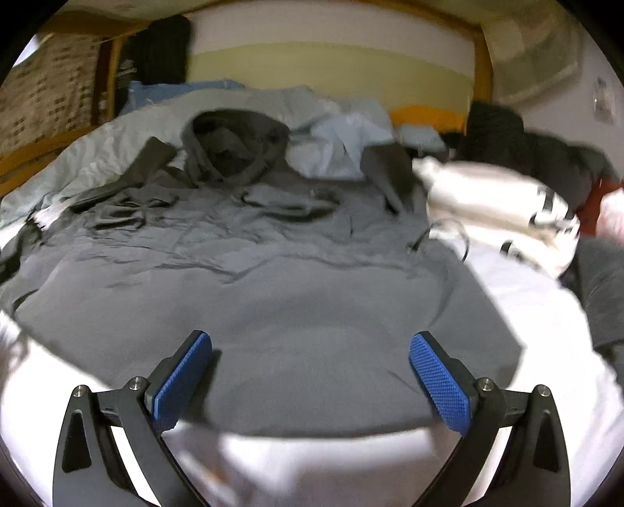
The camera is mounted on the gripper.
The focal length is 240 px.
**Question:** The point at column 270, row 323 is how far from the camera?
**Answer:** The point at column 270, row 323 sits about 13.4cm away.

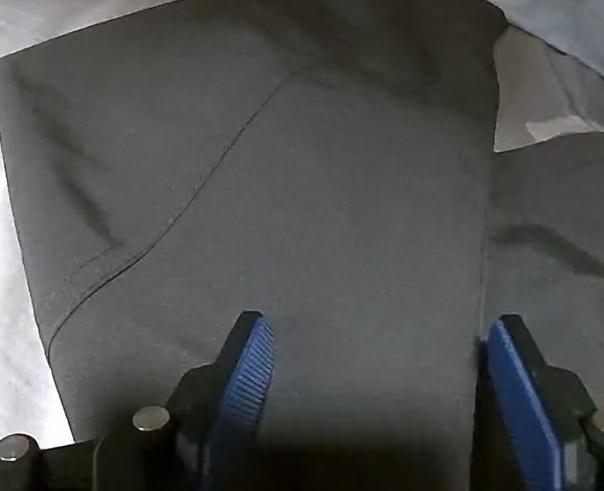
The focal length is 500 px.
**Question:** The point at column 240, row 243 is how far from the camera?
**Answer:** The point at column 240, row 243 sits about 14.1cm away.

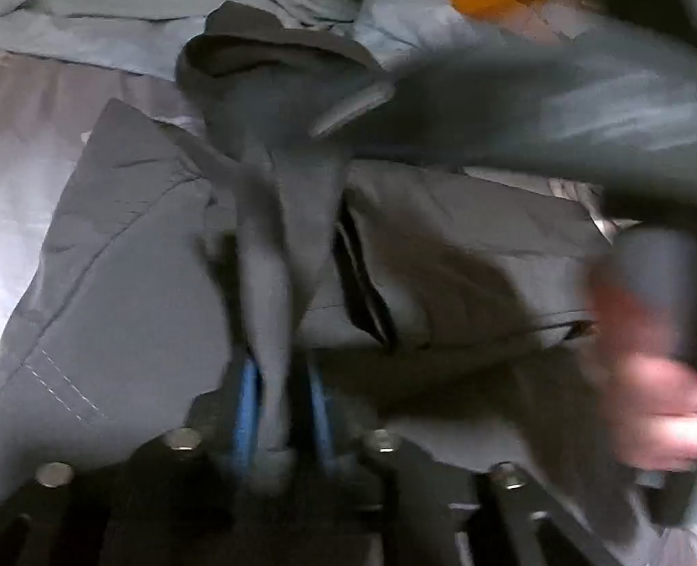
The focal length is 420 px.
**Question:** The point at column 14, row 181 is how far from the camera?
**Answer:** The point at column 14, row 181 sits about 17.1cm away.

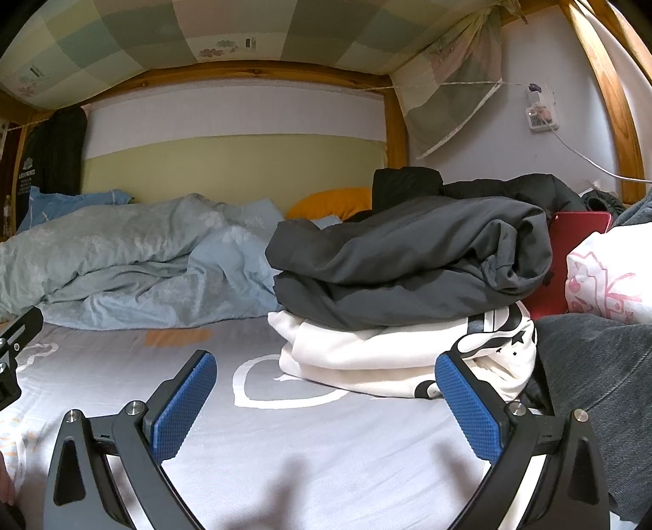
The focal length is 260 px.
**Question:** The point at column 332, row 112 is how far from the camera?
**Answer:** The point at column 332, row 112 sits about 106.8cm away.

